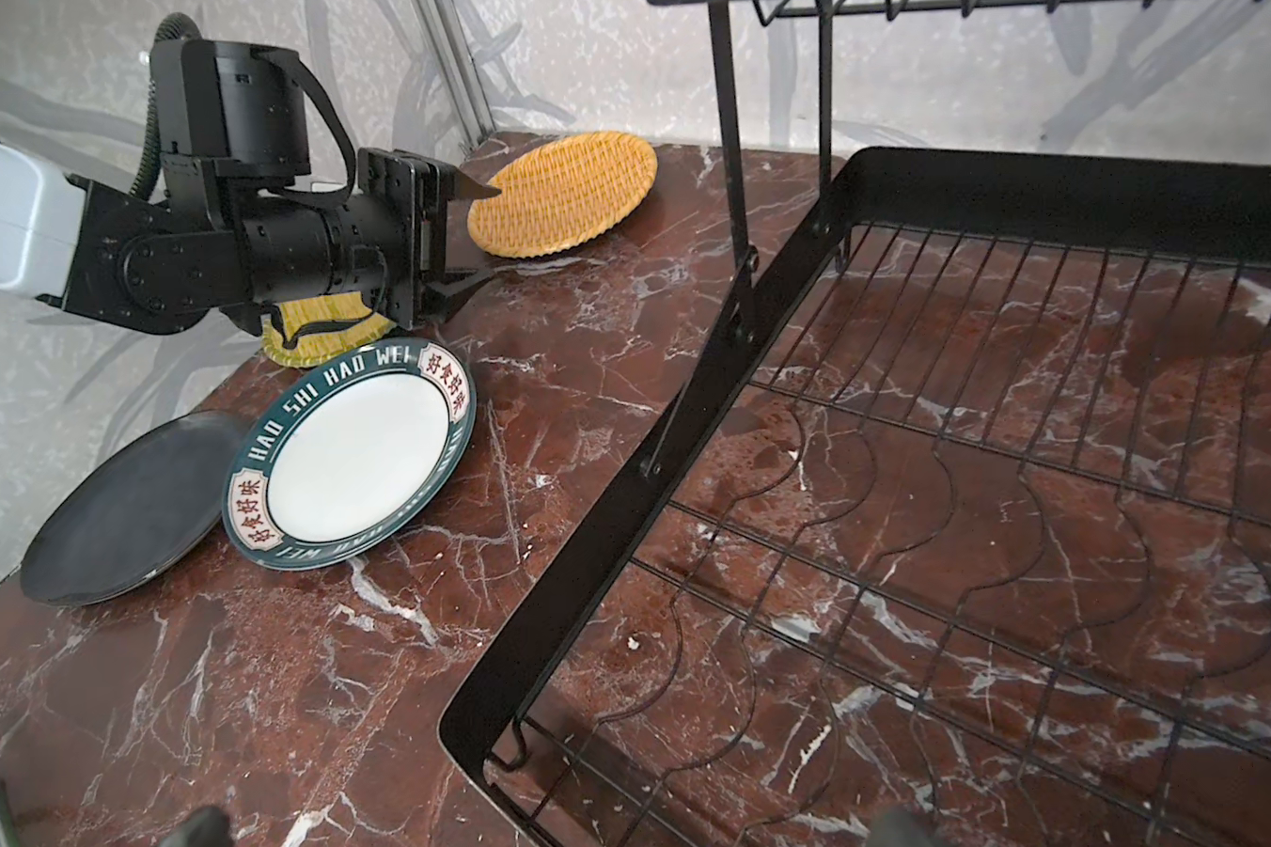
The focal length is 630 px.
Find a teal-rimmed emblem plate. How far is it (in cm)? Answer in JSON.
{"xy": [349, 455], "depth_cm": 48.1}
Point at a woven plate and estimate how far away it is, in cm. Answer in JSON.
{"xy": [580, 180], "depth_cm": 60.2}
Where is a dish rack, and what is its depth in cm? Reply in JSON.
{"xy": [1019, 553], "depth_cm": 29.5}
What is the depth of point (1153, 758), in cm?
23.8
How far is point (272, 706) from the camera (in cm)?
37.6
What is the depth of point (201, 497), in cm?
50.1
